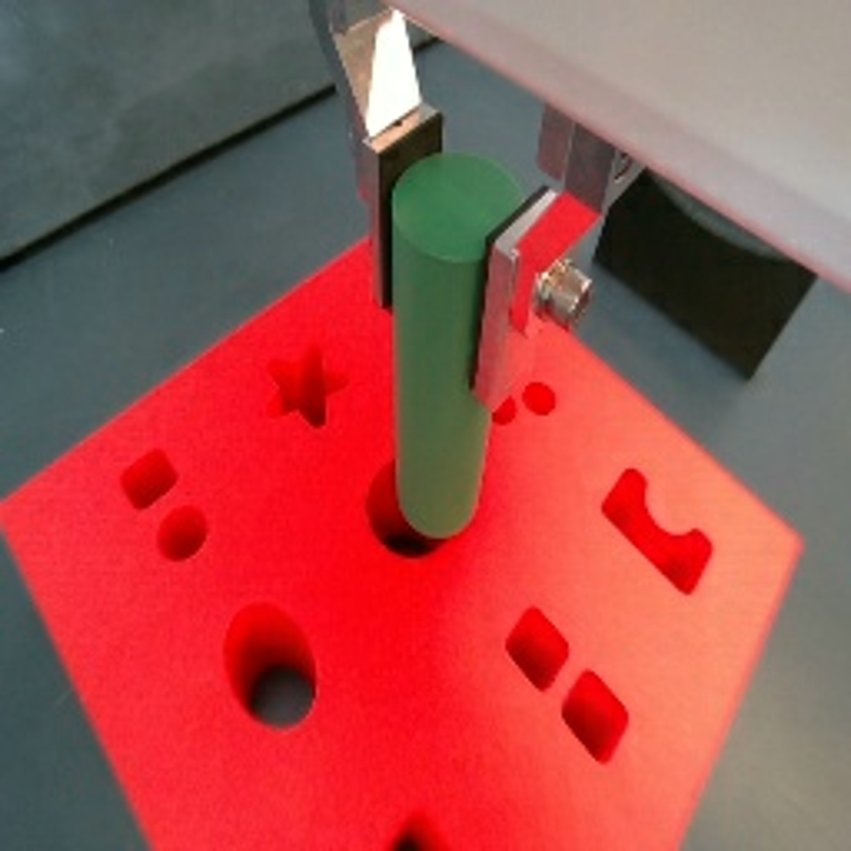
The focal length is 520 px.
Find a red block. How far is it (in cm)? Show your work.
Location: (573, 669)
Edges: (140, 816), (677, 430)
Span in pixels = √((677 − 140)² + (816 − 430)²) = 661 px
Actual span ≈ 23.3 cm
Distance from the camera = focal length × actual span / span in pixels = 520 × 23.3 / 661 = 18.3 cm
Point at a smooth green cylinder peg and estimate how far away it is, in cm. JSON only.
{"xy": [447, 207], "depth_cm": 12.4}
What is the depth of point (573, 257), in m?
0.37
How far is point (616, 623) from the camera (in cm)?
19.1
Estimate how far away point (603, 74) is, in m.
0.07
